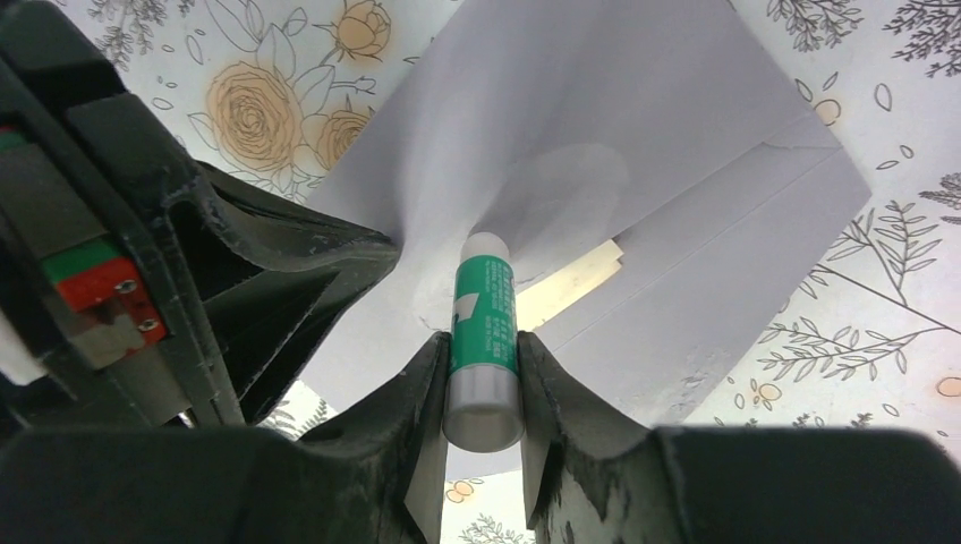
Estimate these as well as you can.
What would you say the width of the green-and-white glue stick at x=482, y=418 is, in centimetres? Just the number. 1.7
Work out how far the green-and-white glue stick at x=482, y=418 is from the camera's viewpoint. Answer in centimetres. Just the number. 11.4
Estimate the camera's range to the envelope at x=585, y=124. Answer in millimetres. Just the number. 158
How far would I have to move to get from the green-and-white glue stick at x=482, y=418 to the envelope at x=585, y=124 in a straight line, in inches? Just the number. 3.9
